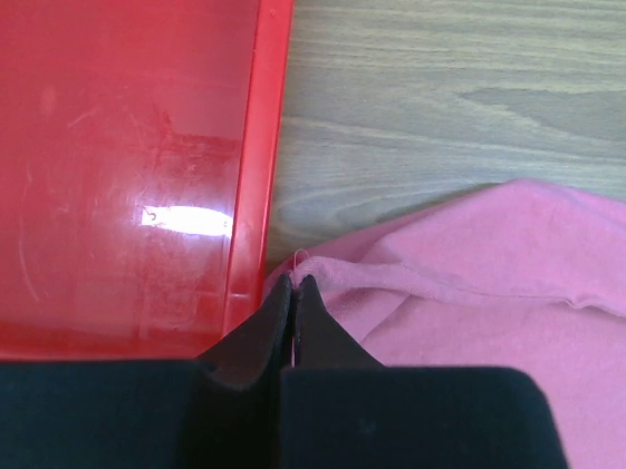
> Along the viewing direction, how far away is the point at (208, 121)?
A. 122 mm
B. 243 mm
B. 243 mm
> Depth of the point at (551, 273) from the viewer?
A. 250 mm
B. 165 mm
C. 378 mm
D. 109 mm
A. 250 mm
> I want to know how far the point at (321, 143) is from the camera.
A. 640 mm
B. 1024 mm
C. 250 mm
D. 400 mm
C. 250 mm
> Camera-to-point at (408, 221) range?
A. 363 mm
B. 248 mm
B. 248 mm
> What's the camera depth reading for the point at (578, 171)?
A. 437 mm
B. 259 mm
B. 259 mm
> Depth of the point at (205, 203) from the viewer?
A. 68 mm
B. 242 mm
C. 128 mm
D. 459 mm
B. 242 mm
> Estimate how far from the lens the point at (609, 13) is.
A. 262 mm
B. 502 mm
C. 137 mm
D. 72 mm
A. 262 mm
